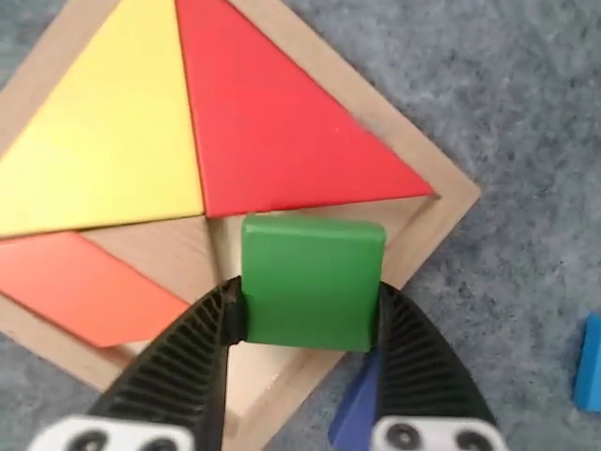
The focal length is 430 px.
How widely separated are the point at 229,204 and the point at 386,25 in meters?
0.07

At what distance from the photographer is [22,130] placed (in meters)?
0.11

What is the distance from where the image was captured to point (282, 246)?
10.6 centimetres

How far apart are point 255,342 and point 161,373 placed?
32 millimetres

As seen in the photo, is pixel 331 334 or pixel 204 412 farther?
pixel 331 334

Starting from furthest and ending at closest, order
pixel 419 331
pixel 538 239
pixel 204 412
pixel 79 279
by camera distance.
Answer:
pixel 538 239 > pixel 79 279 > pixel 419 331 > pixel 204 412

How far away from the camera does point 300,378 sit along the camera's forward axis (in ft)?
0.46

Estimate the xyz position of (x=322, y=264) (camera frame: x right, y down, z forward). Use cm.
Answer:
(0.7, 1.1, 10.7)

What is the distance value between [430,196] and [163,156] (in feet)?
0.27

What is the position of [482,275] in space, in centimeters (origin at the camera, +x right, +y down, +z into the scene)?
(6.6, 1.9, 15.1)

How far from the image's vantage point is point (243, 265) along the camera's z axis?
109mm

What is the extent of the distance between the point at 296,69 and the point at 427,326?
0.246ft

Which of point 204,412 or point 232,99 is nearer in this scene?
point 204,412

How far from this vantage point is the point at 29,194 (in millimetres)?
115

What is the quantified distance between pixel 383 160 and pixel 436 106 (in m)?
0.03

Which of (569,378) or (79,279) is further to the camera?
(569,378)

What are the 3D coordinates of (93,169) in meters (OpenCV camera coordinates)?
(-0.054, -0.014, 0.115)

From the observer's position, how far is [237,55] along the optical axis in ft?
0.38

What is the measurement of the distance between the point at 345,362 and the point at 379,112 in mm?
85

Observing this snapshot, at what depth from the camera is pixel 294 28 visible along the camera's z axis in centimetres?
11.5

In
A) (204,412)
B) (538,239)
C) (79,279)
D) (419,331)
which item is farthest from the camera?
(538,239)

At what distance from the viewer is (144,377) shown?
0.09 m

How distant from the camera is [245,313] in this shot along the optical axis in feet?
0.37
